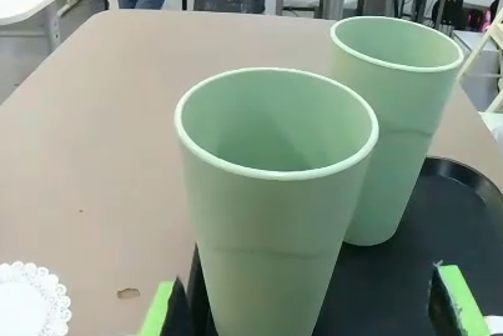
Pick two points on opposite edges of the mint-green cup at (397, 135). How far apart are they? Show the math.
Physical size ≈ 15.5 cm
Endpoints: (397, 20), (397, 226)
Apparent size = 226 - 20 = 206 px
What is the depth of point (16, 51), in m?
2.567
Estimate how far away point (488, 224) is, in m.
0.376
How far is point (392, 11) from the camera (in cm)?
209.4
